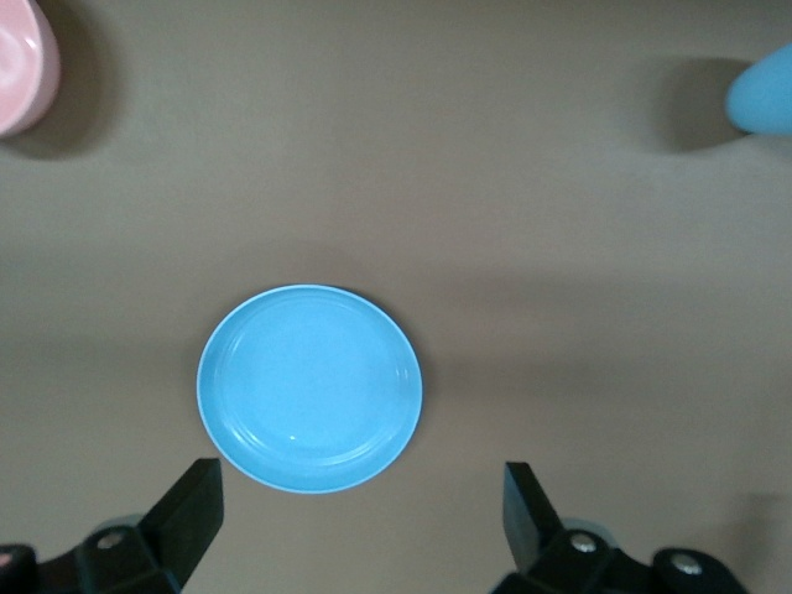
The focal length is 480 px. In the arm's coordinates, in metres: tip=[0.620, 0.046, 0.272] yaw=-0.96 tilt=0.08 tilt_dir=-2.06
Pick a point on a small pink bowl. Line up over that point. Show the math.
Small pink bowl: at (34, 98)
Going straight down, the gripper lands at: (373, 313)
Error right in the picture ≈ -0.236 m
Error up in the picture ≈ 0.170 m
Picture right, in the arm's axes = (cos(yaw), sin(yaw)) = (cos(-0.96), sin(-0.96)) = (0.574, -0.819)
Picture up, in the arm's axes = (-sin(yaw), cos(yaw)) = (0.819, 0.574)
Move = error right × picture right + error up × picture up = -0.236 × (0.574, -0.819) + 0.170 × (0.819, 0.574) = (0.004, 0.291) m
Goal = tip + move = (0.620, 0.046) + (0.004, 0.291) = (0.624, 0.337) m
Length of the move = √(0.004² + 0.291²) = 0.291 m
Lined up to begin with (within 0.02 m)? 0.291 ≥ 0.02, so no
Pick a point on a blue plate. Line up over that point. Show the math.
Blue plate: at (309, 374)
Going straight down, the gripper lands at: (373, 313)
Error right in the picture ≈ -0.058 m
Error up in the picture ≈ -0.059 m
Picture right, in the arm's axes = (cos(yaw), sin(yaw)) = (cos(-0.96), sin(-0.96)) = (0.574, -0.819)
Picture up, in the arm's axes = (-sin(yaw), cos(yaw)) = (0.819, 0.574)
Move = error right × picture right + error up × picture up = -0.058 × (0.574, -0.819) + (-0.059) × (0.819, 0.574) = (-0.082, 0.014) m
Goal = tip + move = (0.620, 0.046) + (-0.082, 0.014) = (0.538, 0.060) m
Length of the move = √((-0.082)² + 0.014²) = 0.083 m
Lined up to begin with (within 0.02 m)? 0.083 ≥ 0.02, so no
